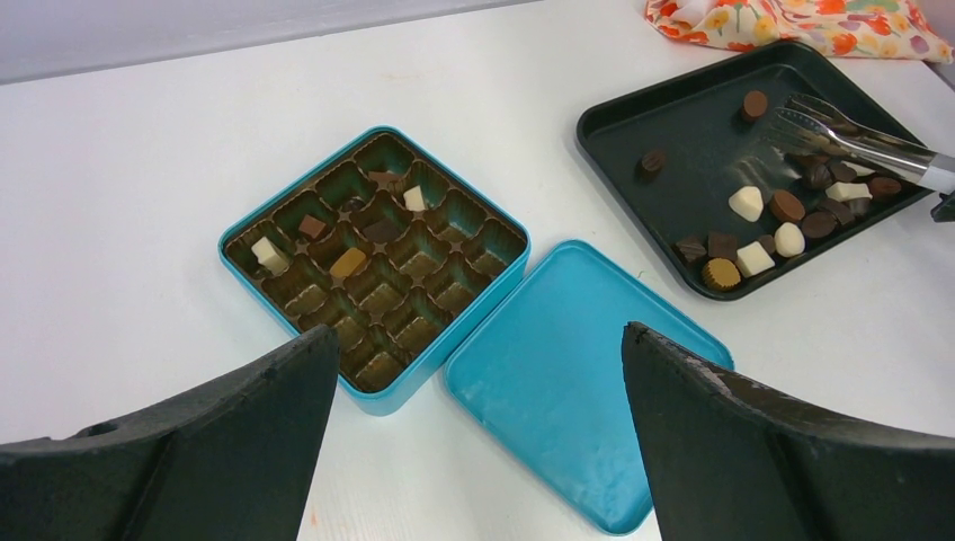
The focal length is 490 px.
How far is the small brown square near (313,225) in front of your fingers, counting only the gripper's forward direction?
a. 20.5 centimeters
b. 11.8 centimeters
a
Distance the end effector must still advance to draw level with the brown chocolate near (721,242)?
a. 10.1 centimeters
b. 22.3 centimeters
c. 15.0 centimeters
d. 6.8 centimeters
b
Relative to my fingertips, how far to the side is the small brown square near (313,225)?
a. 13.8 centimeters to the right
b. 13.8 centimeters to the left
b
